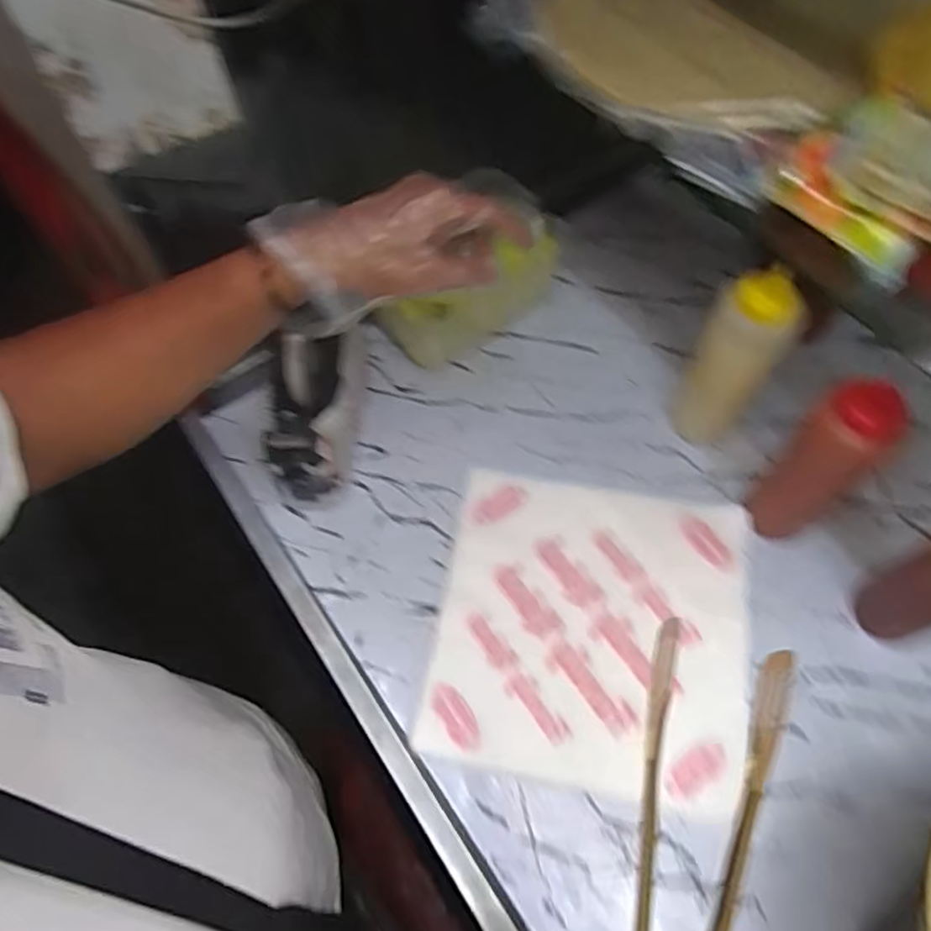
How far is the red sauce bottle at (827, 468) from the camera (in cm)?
52.1
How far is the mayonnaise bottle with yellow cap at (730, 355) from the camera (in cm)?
57.1
